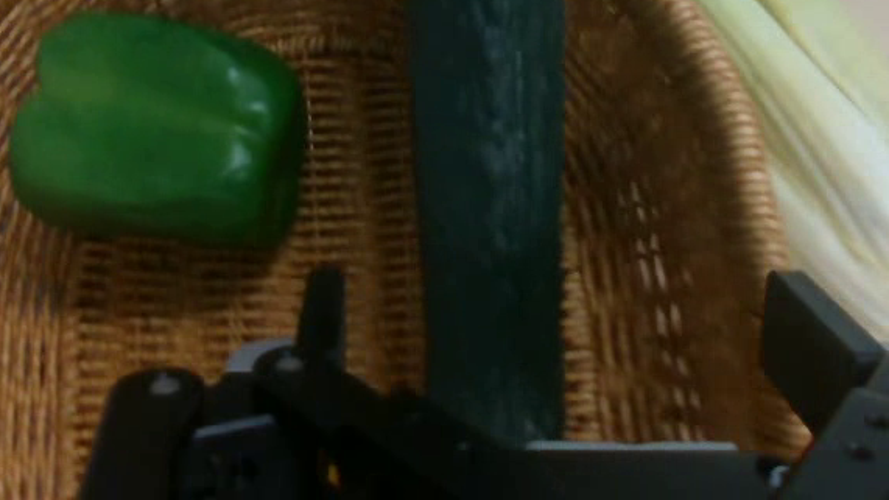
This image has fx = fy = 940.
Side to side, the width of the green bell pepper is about 8.4 cm.
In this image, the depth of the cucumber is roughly 23.1 cm.
